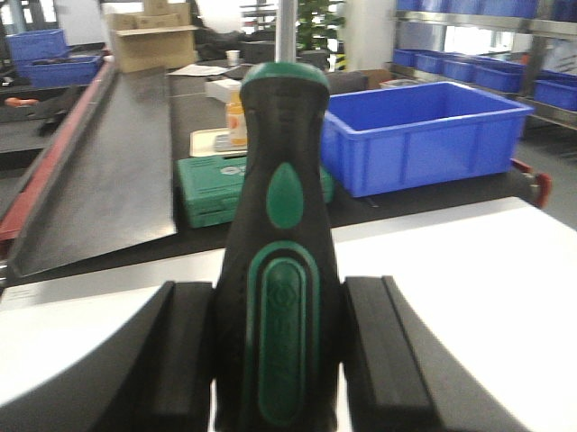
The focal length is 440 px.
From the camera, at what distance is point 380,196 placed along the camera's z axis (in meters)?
1.10

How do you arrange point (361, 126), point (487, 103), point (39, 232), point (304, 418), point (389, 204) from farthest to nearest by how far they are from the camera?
point (361, 126) → point (487, 103) → point (389, 204) → point (39, 232) → point (304, 418)

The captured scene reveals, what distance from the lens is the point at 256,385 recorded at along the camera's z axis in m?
0.10

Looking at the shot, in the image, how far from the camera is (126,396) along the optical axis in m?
0.07

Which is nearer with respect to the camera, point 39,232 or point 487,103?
point 39,232

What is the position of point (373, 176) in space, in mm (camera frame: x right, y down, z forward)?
(225, -48, 1065)

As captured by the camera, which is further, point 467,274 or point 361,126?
point 361,126

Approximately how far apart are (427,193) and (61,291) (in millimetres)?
853

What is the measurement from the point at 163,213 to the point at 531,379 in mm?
727

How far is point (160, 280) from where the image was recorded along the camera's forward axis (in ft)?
2.93

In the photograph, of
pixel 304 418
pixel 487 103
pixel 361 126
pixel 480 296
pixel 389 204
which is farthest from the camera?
pixel 361 126

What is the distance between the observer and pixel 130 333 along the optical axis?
3.53 inches

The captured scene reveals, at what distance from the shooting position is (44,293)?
0.87m

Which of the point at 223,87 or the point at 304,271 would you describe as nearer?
the point at 304,271

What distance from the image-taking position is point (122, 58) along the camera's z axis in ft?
8.63

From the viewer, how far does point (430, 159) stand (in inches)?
42.76

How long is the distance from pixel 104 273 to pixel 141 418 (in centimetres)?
92.7

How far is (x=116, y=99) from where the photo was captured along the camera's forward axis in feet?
6.75

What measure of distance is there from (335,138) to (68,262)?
2.153 feet

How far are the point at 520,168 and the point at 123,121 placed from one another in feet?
4.45

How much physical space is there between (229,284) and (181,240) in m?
0.90

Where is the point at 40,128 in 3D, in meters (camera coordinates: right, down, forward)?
(-1.093, -0.314, 2.053)

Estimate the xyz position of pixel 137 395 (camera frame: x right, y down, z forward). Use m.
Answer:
(-0.024, 0.034, 0.077)
